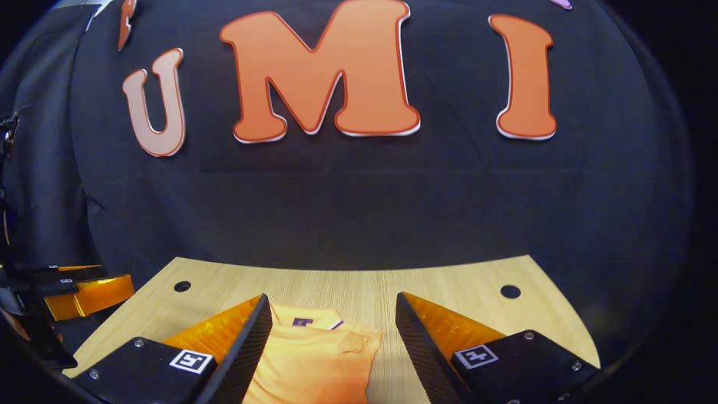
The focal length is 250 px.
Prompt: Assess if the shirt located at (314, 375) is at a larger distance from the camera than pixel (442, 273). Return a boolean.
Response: False

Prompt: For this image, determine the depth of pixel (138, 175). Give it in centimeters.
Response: 46.4cm

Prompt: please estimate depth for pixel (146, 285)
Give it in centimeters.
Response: 44.9cm

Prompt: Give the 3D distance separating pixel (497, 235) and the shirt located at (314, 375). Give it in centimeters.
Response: 50.7cm

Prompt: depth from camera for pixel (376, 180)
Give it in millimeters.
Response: 465mm

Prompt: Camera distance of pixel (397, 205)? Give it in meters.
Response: 0.491m

